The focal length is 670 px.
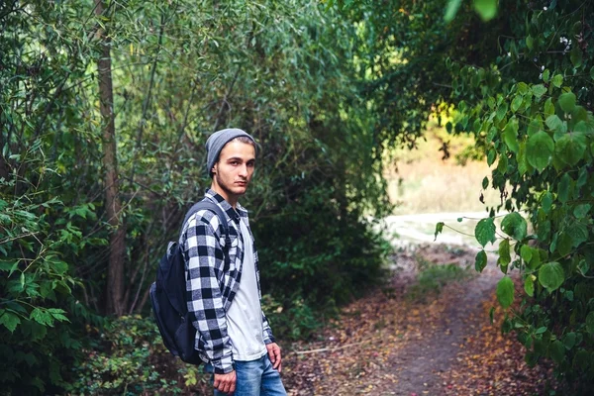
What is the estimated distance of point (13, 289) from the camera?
3605 millimetres

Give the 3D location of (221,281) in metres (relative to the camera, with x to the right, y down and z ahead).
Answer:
(-0.31, 0.34, 2.73)

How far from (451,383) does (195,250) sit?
3.72m

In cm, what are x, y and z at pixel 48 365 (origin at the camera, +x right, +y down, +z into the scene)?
(-167, 112, 449)

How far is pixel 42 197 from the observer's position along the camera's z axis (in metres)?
4.33

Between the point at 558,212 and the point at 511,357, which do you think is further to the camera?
the point at 511,357

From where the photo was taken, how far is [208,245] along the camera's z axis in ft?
8.83

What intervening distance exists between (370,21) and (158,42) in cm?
228

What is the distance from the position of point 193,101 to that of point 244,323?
3.90 meters

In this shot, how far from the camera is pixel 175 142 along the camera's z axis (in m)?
5.69

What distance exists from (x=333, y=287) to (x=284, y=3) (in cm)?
426

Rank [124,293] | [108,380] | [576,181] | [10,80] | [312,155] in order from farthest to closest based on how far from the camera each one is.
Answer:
1. [312,155]
2. [124,293]
3. [108,380]
4. [10,80]
5. [576,181]

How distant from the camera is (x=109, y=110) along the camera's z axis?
5406 mm

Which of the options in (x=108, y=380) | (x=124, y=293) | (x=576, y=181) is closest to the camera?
(x=576, y=181)

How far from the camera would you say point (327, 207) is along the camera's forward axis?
8.52 metres

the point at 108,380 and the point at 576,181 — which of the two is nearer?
the point at 576,181

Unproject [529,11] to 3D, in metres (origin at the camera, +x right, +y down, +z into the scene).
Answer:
(1.30, -1.04, 3.75)

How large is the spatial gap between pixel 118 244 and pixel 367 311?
400cm

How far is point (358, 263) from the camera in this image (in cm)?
913

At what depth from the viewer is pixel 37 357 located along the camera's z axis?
14.2ft

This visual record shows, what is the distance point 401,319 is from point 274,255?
1750 mm

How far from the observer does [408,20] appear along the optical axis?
263 inches

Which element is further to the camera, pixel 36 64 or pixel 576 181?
pixel 36 64
